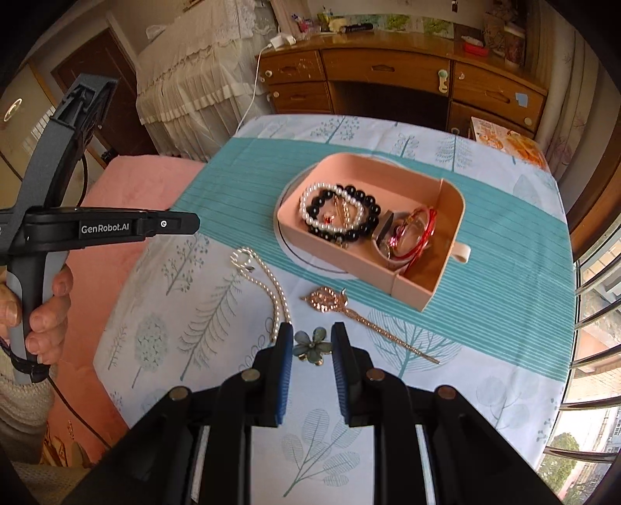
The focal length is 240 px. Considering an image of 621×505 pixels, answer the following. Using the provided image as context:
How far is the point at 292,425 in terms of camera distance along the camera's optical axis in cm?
19.2

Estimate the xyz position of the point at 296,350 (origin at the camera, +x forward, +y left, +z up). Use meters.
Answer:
(0.119, 0.008, -0.043)

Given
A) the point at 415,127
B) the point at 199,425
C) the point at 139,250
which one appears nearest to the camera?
the point at 199,425

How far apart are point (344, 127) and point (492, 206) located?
285mm

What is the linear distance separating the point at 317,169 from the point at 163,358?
0.316 metres

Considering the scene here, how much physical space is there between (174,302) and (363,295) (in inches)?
9.88

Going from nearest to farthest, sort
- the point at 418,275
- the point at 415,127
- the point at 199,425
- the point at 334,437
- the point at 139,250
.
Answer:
the point at 199,425, the point at 334,437, the point at 418,275, the point at 415,127, the point at 139,250

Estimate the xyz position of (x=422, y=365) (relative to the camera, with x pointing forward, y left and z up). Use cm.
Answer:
(19.0, -10.3, -9.1)

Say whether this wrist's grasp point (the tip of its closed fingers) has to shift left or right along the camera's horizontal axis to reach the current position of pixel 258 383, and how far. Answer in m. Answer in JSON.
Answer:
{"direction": "left", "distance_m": 0.019}

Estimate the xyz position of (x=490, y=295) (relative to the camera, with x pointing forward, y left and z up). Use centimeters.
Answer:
(19.8, -18.9, -2.9)

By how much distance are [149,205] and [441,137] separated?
87.3cm

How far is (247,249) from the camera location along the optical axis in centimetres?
29.5

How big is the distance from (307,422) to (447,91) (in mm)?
947

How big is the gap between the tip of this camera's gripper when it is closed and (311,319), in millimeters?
109

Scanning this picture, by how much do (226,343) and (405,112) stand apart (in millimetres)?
1096

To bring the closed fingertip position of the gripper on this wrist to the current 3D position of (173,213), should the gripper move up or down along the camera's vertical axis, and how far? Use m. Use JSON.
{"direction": "up", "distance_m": 0.080}

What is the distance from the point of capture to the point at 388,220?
0.788 ft

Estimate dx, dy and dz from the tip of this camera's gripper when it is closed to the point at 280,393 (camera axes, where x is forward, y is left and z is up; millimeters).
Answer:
(-60, 11, -4)

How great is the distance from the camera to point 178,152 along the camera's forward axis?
1.711 m

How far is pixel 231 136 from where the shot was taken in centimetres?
124.4

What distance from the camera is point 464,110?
1.835 ft

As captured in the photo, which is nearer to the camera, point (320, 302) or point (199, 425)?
point (199, 425)

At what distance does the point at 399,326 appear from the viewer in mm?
212

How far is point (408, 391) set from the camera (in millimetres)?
65

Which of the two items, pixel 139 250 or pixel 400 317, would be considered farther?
pixel 139 250

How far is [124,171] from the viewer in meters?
0.949

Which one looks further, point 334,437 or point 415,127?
point 415,127
